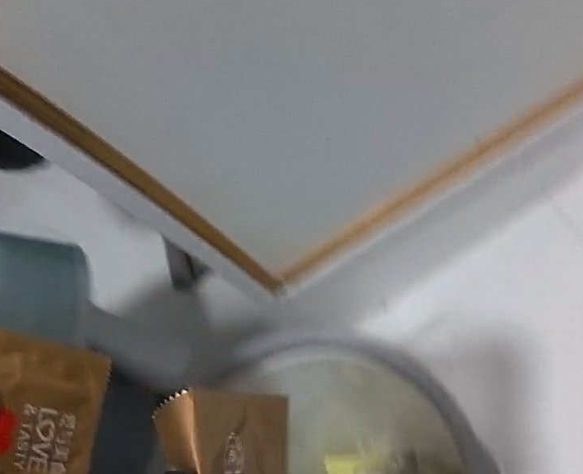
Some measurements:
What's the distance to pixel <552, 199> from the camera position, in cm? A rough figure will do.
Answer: 45
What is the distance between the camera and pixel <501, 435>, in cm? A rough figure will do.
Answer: 38
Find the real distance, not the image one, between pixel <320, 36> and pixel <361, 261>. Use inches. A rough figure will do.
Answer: 8
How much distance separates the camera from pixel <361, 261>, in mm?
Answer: 403
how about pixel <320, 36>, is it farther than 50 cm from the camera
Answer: no
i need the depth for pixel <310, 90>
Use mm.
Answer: 274
